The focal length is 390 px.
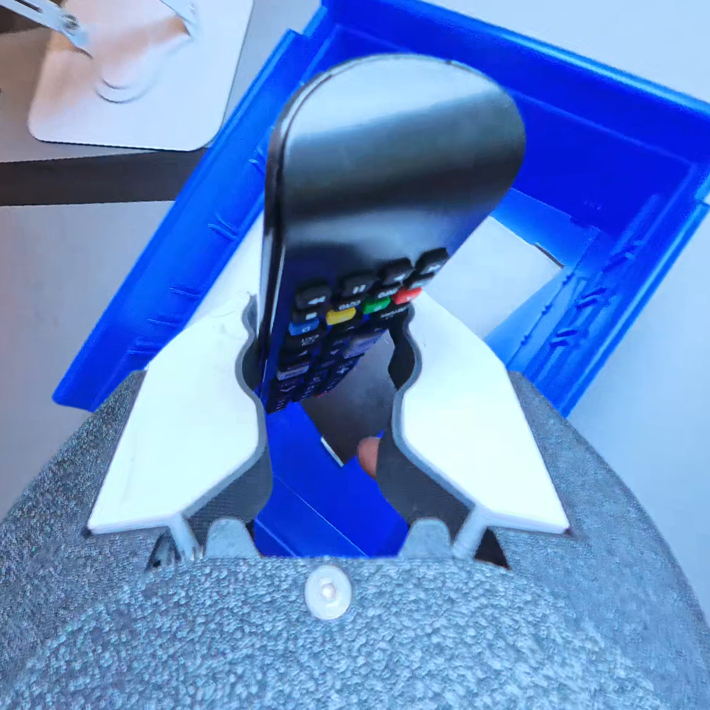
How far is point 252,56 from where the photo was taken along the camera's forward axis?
0.308 metres

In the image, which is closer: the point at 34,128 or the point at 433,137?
the point at 433,137

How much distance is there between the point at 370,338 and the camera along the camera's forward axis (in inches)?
4.60

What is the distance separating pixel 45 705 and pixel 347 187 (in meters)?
0.069

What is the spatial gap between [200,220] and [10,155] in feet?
1.075

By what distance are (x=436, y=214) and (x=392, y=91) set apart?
0.021 metres

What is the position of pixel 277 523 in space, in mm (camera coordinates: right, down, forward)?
(-50, 102, 249)

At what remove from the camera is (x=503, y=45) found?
17.0cm

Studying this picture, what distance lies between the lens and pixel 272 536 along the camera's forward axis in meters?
0.237

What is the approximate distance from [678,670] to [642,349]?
0.239 metres

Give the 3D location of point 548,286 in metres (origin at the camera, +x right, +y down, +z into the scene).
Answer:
(0.122, -0.046, 0.255)

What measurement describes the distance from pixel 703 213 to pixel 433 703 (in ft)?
0.618

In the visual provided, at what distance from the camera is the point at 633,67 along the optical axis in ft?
0.824

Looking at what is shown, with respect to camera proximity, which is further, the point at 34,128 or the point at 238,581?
the point at 34,128

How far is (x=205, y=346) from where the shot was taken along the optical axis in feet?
0.317

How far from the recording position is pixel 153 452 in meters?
0.071

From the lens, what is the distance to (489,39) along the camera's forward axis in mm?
171

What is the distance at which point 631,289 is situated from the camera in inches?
6.43

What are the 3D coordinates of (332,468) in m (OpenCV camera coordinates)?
(-0.018, 0.077, 0.280)
